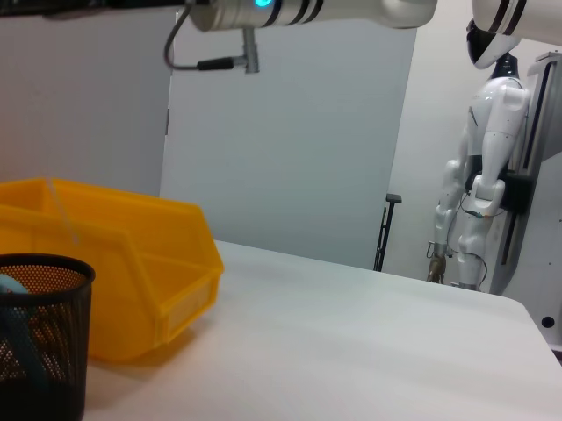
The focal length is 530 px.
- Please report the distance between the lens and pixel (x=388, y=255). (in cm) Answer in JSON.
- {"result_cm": 273.9}
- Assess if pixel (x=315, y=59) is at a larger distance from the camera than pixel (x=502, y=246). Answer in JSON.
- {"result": false}
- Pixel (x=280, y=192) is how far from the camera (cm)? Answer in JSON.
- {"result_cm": 93.4}
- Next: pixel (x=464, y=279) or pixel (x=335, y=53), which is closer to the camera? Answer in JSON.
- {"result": "pixel (x=335, y=53)"}
